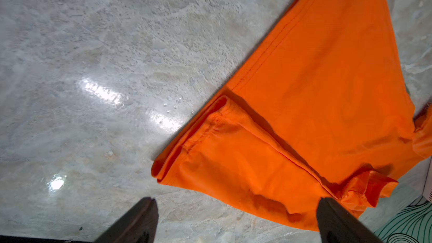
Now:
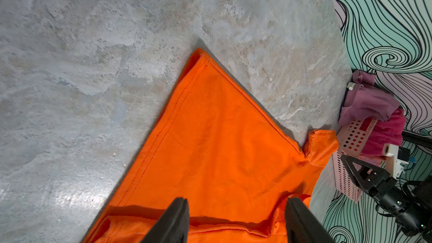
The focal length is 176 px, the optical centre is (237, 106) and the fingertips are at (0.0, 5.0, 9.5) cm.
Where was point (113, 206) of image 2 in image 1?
[228, 88]
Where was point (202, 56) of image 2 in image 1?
out of view
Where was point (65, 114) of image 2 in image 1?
out of view
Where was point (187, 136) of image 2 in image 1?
[308, 42]
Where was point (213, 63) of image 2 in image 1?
out of view
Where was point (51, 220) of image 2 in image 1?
[184, 78]
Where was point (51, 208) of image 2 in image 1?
[187, 66]
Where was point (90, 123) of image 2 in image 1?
out of view
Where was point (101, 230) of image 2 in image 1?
[217, 106]
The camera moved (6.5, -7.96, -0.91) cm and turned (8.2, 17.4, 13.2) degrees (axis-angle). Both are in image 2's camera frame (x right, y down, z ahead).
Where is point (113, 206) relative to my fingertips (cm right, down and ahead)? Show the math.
Same point in image 1: (228, 88)
Lens distortion: small, but non-square pixels can throw off triangulation
Estimated depth ~ 18.6 cm
Right of the camera ~ -13.2 cm
Down from the camera ~ 9.9 cm
Offset = (right, down, depth) - fingertips = (-13.2, 9.9, 18.6) - (0.0, 5.0, 9.5) = (-13.2, 4.9, 9.1) cm
Would the fingertips close on that exact spot? no
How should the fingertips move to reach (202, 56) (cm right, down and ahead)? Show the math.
Same point in image 1: out of view, so can't triangulate
Estimated depth ~ 20.3 cm
Right of the camera ~ -4.1 cm
Down from the camera ~ -5.5 cm
Offset = (right, down, depth) - fingertips = (-4.1, -5.5, 20.3) - (0.0, 5.0, 9.5) = (-4.1, -10.5, 10.8) cm
Would the fingertips close on that exact spot? no
